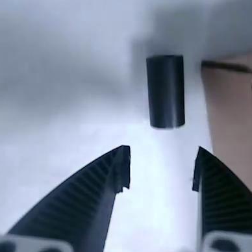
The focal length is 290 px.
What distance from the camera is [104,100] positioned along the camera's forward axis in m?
0.147

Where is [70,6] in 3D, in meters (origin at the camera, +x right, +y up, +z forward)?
(-0.025, 0.055, 0.134)

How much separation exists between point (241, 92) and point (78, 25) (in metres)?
0.079

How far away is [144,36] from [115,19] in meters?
0.016

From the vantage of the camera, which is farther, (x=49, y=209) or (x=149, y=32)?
(x=149, y=32)

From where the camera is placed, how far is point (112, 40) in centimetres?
14.0

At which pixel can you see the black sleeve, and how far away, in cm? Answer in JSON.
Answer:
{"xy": [166, 90], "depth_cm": 13.3}

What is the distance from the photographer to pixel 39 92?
0.143 meters

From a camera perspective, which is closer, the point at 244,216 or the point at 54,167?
the point at 244,216

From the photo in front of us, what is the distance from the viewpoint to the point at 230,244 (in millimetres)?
76

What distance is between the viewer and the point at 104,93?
0.480ft

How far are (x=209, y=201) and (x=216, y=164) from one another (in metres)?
0.026

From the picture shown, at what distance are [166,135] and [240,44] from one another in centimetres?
6.1

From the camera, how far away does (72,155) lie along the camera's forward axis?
152 mm

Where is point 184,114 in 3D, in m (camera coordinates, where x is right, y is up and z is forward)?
(0.028, 0.006, 0.141)

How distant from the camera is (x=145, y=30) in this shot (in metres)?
0.140

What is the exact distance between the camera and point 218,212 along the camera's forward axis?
0.298ft
